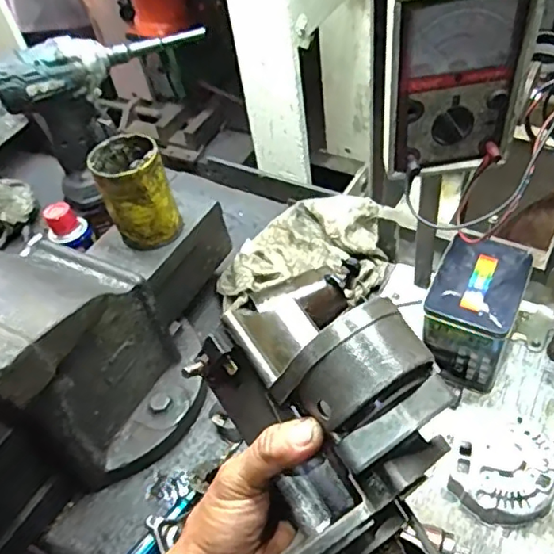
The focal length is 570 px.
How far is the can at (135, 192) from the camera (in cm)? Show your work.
Edge pixels: (113, 136), (163, 246)
Actual size ≈ 14.1 cm
Size in pixels = √((163 - 113)² + (246 - 136)²) = 121 px
Depth = focal length · actual size / size in pixels = 570 · 14.1 / 121 = 66.4 cm
